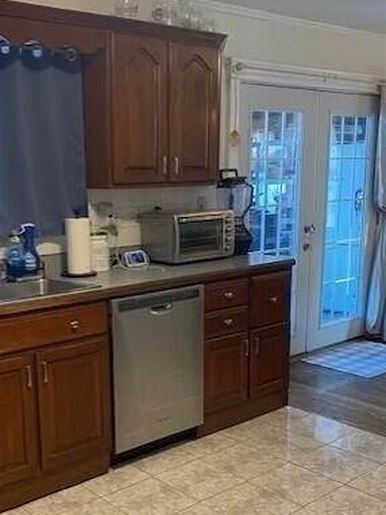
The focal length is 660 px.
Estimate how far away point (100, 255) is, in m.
3.557
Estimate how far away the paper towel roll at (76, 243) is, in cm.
339.8
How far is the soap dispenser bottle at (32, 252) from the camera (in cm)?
334.4
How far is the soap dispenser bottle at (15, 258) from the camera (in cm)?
334.2
